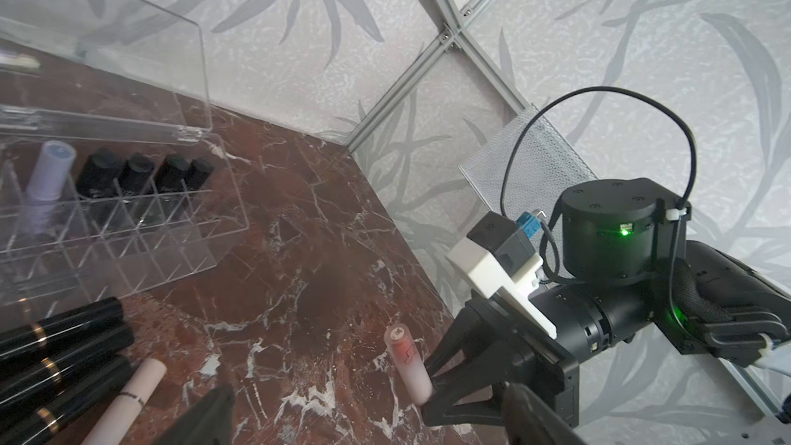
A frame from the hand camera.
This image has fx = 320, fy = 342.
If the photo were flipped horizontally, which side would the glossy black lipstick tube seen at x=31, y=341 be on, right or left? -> Right
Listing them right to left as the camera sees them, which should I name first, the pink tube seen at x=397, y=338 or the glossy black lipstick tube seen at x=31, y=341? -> The pink tube
